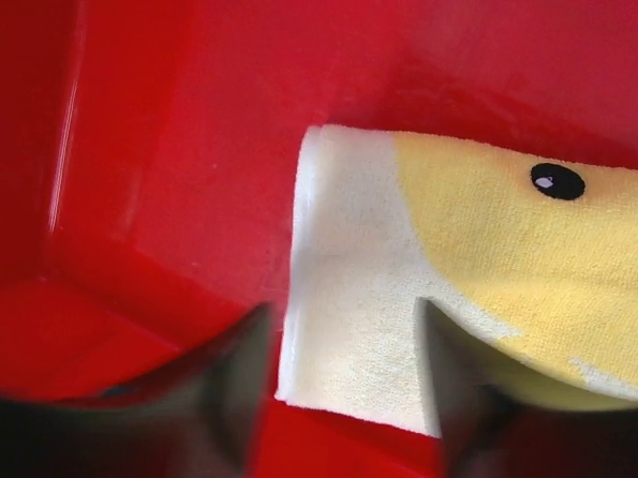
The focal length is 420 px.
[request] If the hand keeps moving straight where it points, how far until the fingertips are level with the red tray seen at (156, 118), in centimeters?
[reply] 9cm.
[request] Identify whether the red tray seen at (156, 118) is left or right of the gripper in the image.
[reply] Easy: left.
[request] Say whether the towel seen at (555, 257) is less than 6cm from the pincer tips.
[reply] No.
